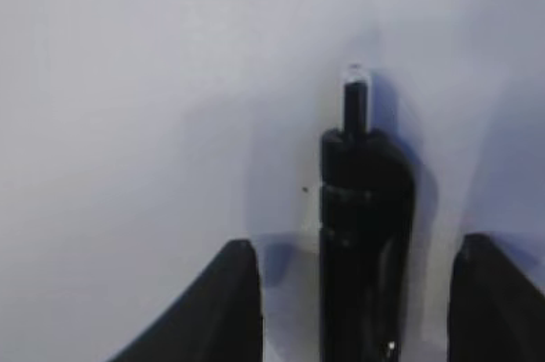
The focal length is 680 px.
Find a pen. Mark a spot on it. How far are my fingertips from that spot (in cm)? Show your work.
Where the fingertips would meet: at (352, 258), depth ≈ 12.1 cm
Pen: at (367, 196), depth ≈ 11.1 cm
Forward = object depth − fingertip depth = 11.1 − 12.1 = -1.0 cm
Right of the fingertips ≈ 0.3 cm
Down from the fingertips ≈ -1.2 cm
Total distance = √(forward² + right² + down²) = √((-1.0)² + 0.3² + (-1.2)²) = 1.6 cm
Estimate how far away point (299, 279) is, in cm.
12.7
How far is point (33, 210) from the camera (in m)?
0.13
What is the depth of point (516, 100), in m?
0.11
